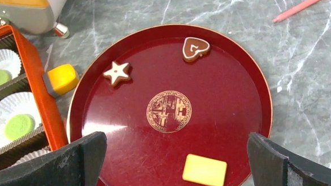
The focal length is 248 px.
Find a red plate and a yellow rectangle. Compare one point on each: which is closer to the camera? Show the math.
Red plate: pixel (236, 102), depth: about 37.7 cm
Yellow rectangle: pixel (204, 170), depth: about 33.4 cm
Comparison: 33.4 < 37.7
Closer to the camera: yellow rectangle
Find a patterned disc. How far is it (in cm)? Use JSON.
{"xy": [169, 111], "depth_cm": 38.4}
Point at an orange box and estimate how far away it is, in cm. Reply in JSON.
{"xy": [43, 100], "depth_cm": 36.8}
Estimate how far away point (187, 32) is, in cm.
42.4
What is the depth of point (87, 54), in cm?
44.8
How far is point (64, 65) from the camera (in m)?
0.418
